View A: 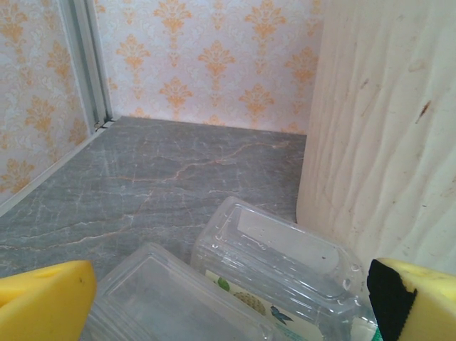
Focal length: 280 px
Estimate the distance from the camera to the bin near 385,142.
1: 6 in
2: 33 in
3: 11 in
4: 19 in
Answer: 1
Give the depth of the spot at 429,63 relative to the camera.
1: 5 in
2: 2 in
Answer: 1
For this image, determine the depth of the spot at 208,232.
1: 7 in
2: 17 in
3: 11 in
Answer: 1
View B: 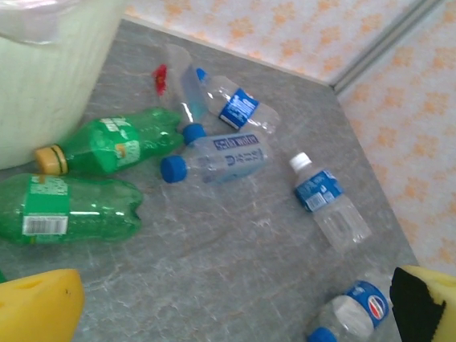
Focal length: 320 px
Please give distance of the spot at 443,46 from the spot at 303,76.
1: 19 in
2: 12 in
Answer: 2
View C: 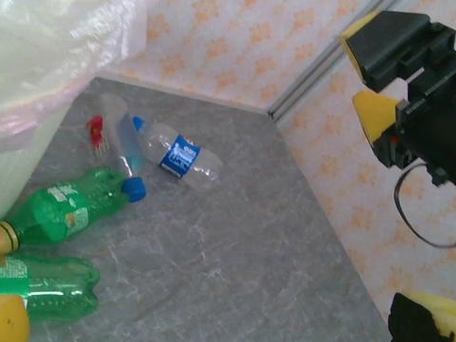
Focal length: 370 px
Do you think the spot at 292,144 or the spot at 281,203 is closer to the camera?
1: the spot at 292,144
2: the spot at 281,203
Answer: 2
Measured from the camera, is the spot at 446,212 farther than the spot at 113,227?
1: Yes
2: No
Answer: 1
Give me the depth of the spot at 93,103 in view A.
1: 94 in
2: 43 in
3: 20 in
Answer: 3
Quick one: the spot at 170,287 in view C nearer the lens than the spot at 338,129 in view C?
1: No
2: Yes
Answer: 2
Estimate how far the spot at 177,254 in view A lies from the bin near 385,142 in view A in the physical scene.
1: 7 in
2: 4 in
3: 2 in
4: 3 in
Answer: 1
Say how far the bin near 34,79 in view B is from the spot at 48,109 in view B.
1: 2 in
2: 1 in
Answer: 1
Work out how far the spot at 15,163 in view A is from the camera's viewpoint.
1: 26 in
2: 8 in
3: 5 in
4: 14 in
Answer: 4
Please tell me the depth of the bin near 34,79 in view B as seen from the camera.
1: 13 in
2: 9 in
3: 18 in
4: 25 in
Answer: 2
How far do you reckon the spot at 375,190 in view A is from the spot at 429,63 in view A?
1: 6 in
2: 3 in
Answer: 2
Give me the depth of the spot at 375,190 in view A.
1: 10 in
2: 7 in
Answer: 2
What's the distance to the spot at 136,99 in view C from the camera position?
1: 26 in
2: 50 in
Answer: 1
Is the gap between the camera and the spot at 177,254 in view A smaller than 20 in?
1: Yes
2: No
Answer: 1
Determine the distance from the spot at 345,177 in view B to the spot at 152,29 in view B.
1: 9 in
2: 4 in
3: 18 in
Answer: 3
